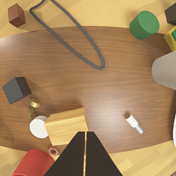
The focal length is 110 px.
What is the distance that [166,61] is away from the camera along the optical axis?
0.145 m

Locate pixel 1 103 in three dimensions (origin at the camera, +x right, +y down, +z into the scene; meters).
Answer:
(-0.185, 0.033, 0.196)

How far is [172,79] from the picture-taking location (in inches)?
5.23

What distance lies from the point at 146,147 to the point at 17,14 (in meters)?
0.383

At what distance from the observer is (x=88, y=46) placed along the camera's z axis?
18.9 cm

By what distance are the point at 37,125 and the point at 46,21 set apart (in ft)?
0.629

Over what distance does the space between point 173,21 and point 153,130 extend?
9.77 inches

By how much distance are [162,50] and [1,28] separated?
0.354m

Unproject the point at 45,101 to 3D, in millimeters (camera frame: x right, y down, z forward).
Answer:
(-77, 24, 198)

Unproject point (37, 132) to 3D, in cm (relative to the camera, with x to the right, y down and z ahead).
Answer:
(-9.3, 8.1, 18.4)

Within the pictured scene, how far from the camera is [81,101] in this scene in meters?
0.200

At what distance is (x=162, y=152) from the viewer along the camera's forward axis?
225mm

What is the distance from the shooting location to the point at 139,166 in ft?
0.744

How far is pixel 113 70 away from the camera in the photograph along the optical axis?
0.642ft

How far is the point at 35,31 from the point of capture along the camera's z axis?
18.2cm

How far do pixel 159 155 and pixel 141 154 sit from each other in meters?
0.069

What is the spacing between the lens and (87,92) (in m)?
0.199
